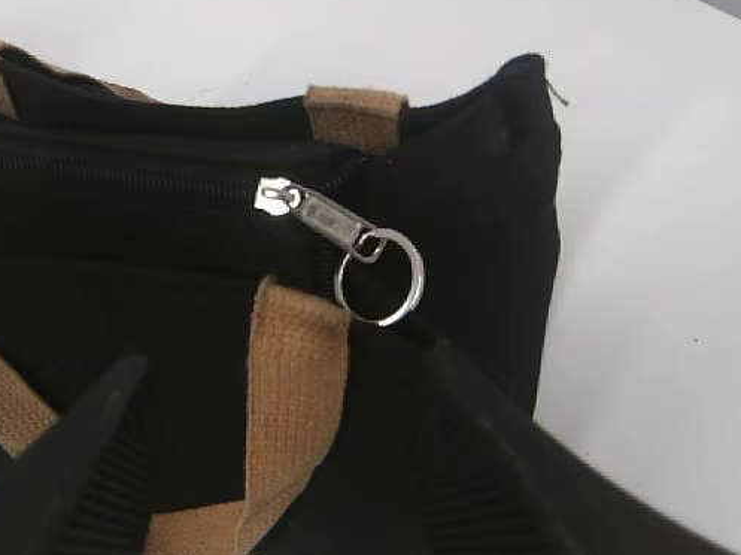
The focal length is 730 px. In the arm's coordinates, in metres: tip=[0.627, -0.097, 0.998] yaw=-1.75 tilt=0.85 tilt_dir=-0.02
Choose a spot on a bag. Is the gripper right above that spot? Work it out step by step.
Bag: at (112, 199)
Going straight down, the gripper lands at: (338, 476)
Gap right in the picture ≈ -0.044 m
Gap up in the picture ≈ 0.056 m
Picture right, in the arm's axes = (cos(yaw), sin(yaw)) = (cos(-1.75), sin(-1.75)) = (-0.178, -0.984)
Picture up, in the arm's axes = (-sin(yaw), cos(yaw)) = (0.984, -0.178)
Move = gap right × picture right + gap up × picture up = -0.044 × (-0.178, -0.984) + 0.056 × (0.984, -0.178) = (0.063, 0.033) m
Target = tip + move = (0.627, -0.097) + (0.063, 0.033) = (0.690, -0.064) m
Length of the move = √(0.063² + 0.033²) = 0.071 m
Lined up (within 0.02 m)? 0.071 ≥ 0.02, so no
